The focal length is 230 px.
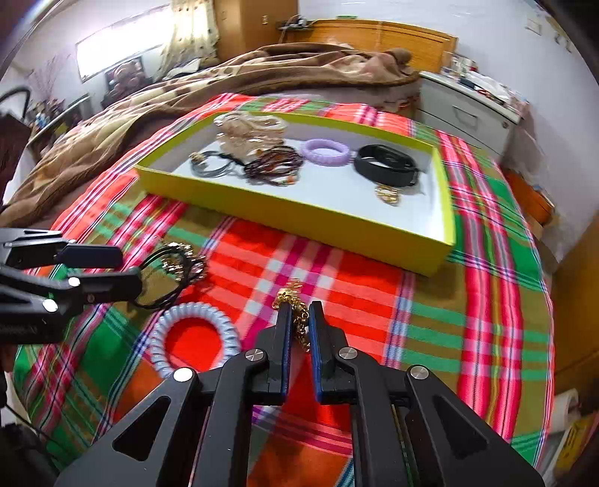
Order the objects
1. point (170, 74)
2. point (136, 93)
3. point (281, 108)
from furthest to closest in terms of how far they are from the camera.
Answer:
point (170, 74)
point (136, 93)
point (281, 108)

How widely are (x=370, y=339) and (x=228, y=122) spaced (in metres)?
0.239

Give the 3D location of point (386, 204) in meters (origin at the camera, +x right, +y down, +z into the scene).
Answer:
(0.073, -0.039, 0.178)

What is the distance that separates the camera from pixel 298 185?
0.192 meters

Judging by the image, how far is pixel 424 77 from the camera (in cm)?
56.8

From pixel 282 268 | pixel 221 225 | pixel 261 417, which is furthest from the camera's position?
pixel 221 225

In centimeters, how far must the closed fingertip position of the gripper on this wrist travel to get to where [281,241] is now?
5.3

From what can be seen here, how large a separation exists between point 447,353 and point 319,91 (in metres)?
0.648

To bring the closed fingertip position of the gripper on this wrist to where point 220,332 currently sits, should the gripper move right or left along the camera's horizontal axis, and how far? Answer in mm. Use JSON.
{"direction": "left", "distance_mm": 42}

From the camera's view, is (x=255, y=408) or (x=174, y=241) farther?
(x=174, y=241)

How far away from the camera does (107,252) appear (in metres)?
0.135

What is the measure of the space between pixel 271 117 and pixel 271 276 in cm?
17.8

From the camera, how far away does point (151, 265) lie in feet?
0.484

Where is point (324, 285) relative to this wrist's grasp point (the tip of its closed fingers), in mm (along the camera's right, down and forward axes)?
(15, -16, 9)

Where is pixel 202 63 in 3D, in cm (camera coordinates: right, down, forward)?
(-95.1, -187.8, 157.9)

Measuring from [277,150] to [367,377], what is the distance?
0.212m

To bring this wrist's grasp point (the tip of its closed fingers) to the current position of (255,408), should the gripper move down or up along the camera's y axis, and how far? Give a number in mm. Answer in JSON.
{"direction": "down", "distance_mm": 41}

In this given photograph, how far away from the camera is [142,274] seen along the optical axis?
0.466 feet

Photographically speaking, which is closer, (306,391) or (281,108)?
(306,391)

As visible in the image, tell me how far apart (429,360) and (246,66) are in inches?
48.13

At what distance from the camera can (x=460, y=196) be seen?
0.192 metres

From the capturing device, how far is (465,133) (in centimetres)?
57.8

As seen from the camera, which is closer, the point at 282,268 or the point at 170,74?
the point at 282,268

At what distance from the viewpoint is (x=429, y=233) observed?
15.9cm

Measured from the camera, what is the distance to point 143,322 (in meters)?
0.118

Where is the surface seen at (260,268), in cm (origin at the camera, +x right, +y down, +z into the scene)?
(-2.4, 1.1, 14.6)

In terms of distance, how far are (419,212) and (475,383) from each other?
0.141 metres
